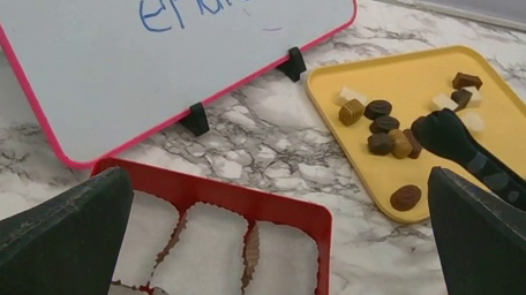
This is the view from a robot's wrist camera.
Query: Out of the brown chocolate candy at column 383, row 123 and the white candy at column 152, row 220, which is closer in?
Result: The white candy.
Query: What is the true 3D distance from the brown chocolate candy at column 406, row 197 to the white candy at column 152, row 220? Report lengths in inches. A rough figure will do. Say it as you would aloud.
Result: Ten inches.
